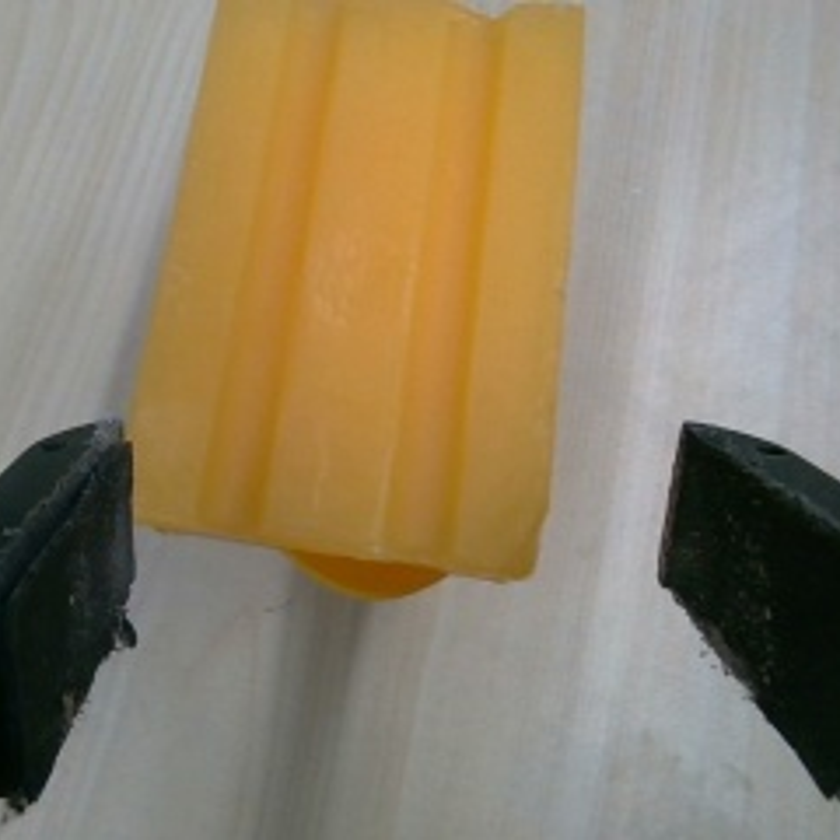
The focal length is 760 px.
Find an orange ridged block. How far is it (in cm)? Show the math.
Location: (344, 407)
Edge pixels: (162, 275), (560, 309)
Size in pixels = sqrt((560 - 162)^2 + (309 - 275)^2) = 399 px
Physical size ≈ 6.8 cm
Depth = focal length * physical size / size in pixels = 760 * 6.8 / 399 = 13.0 cm
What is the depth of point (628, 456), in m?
0.207
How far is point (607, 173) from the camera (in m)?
0.227
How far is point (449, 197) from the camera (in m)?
0.134
